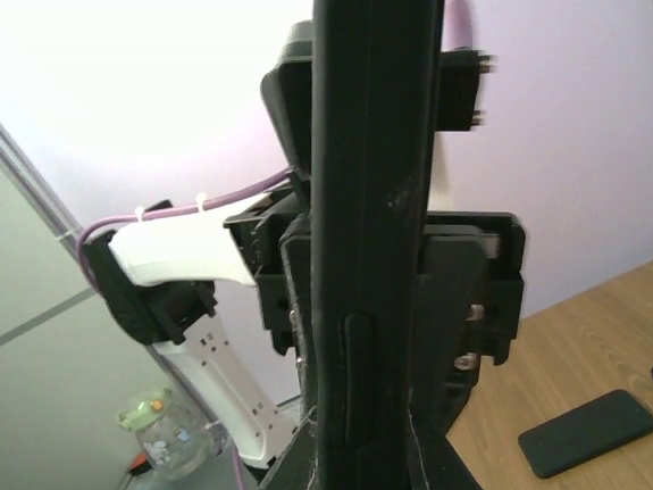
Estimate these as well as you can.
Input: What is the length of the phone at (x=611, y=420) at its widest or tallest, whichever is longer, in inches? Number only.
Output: 5.8
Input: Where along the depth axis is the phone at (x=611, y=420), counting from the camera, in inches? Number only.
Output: 20.4
